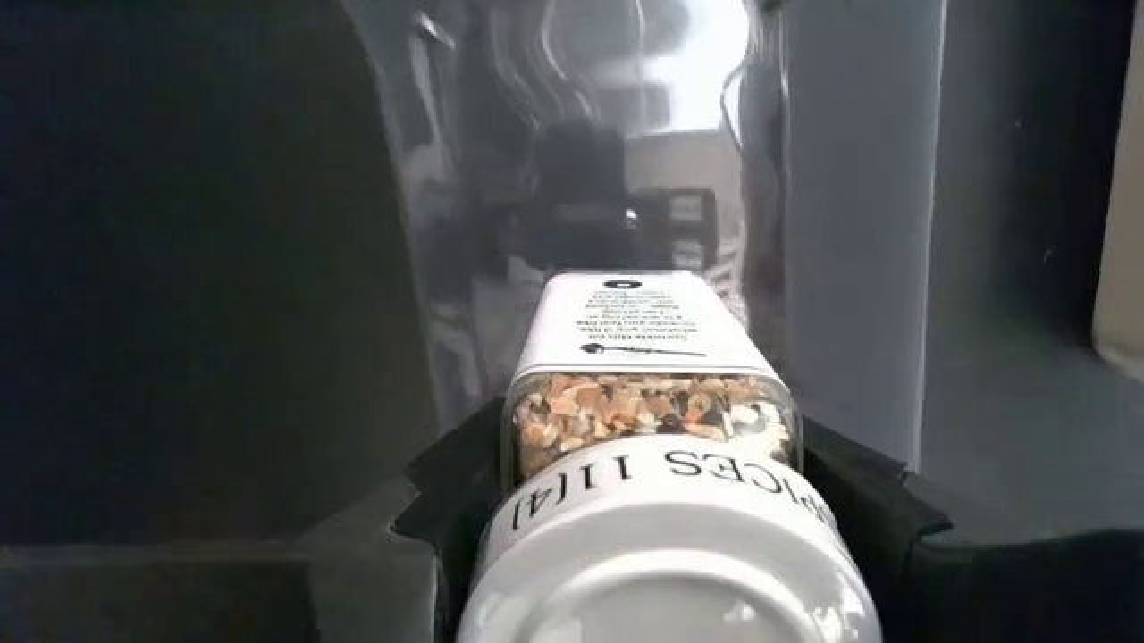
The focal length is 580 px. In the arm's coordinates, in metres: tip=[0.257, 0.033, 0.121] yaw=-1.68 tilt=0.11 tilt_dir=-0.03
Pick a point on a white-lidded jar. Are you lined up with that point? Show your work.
White-lidded jar: pixel (653, 468)
Where the gripper would land: (634, 420)
Gap right in the picture ≈ -0.002 m
Gap up in the picture ≈ 0.013 m (measured parallel to the ground, though from here the point appears below the landing spot)
Picture right, in the arm's axes = (cos(yaw), sin(yaw)) = (cos(-1.68), sin(-1.68)) = (-0.109, -0.994)
Picture up, in the arm's axes = (-sin(yaw), cos(yaw)) = (0.994, -0.109)
Move = gap right × picture right + gap up × picture up = -0.002 × (-0.109, -0.994) + 0.013 × (0.994, -0.109) = (0.013, 0.001) m
Goal = tip + move = (0.257, 0.033) + (0.013, 0.001) = (0.270, 0.034) m
Length of the move = √(0.013² + 0.001²) = 0.013 m
Lined up (within 0.02 m)? 0.013 < 0.02, so yes
